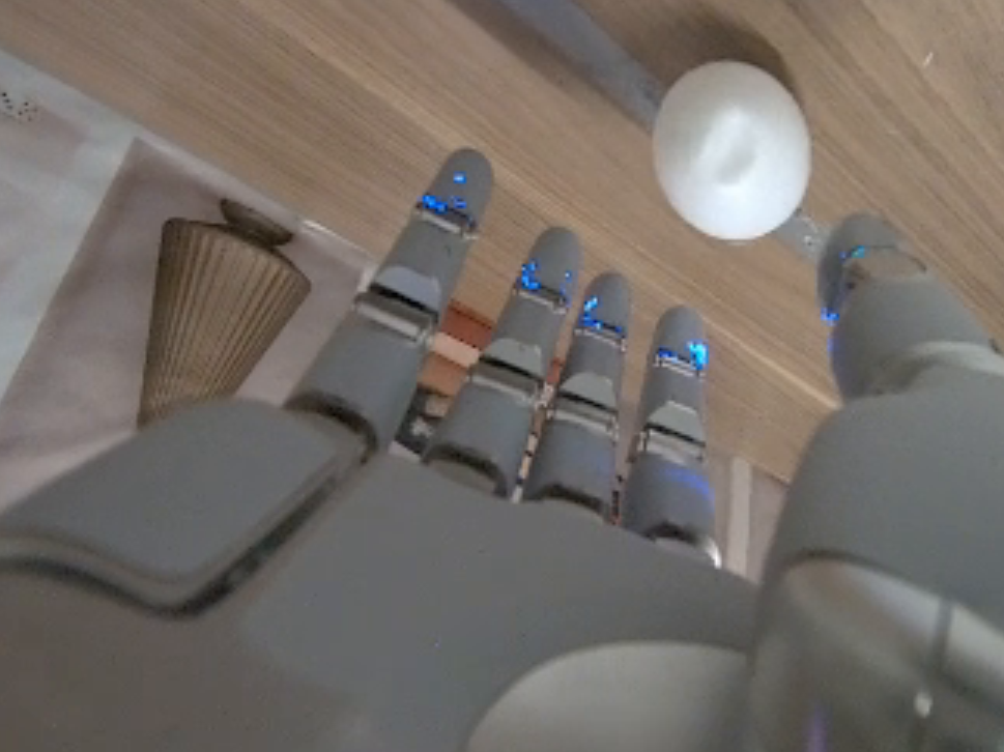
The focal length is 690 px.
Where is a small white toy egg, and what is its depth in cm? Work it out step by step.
Location: (732, 153)
Edges: (654, 150), (812, 150)
Apparent span = 812 - 654 = 158 px
Physical span ≈ 4.3 cm
Distance from the camera = focal length × physical span / apparent span = 690 × 4.3 / 158 = 18.8 cm
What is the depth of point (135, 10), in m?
0.273
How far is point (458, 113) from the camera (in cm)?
26.9
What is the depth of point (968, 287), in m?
0.271
